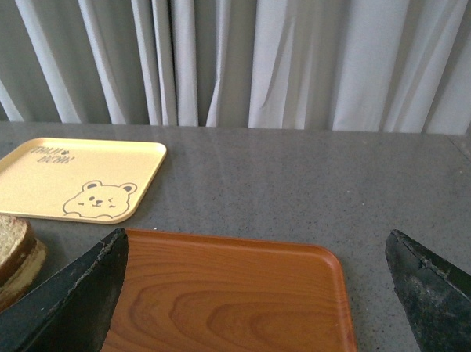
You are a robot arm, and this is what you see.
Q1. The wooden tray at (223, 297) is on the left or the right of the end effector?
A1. It's left for the wooden tray at (223, 297).

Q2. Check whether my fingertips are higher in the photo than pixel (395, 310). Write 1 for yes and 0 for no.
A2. 1.

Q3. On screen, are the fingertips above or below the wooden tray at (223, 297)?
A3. In the picture, the fingertips are above the wooden tray at (223, 297).

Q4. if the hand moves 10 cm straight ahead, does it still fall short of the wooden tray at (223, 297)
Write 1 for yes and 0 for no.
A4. 1

